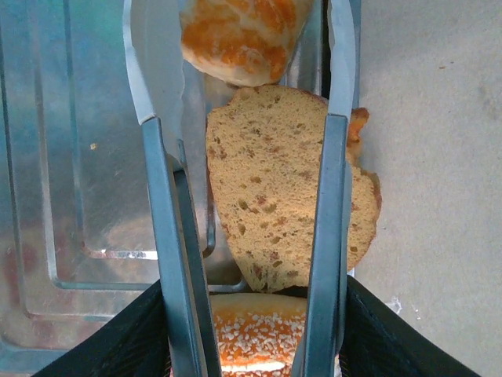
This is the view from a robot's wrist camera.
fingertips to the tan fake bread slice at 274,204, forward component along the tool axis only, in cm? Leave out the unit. 7.2
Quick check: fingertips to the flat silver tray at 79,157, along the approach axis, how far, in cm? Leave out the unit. 11.0
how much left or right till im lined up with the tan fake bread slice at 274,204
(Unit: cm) 1.0 to the right
